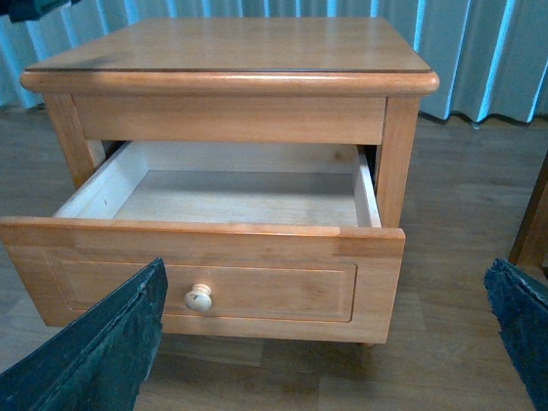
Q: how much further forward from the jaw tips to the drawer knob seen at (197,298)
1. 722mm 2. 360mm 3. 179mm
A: 3.
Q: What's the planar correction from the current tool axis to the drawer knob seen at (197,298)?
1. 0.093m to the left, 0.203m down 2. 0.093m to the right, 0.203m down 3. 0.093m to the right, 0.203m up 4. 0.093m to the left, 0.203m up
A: 1.
